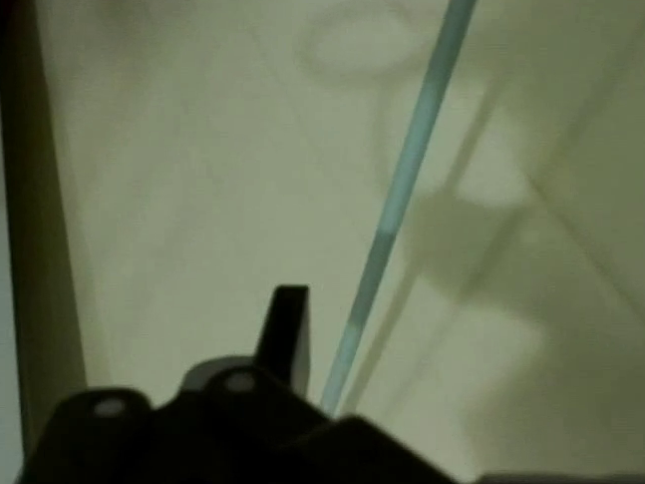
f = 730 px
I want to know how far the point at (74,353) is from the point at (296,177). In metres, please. 0.329 m.
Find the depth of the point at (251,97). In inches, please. 17.9 in.
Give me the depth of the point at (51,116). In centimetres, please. 80.8 cm.
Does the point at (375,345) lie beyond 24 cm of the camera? Yes.
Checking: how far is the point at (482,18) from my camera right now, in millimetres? 304 mm.
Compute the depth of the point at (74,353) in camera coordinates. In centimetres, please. 63.1 cm.
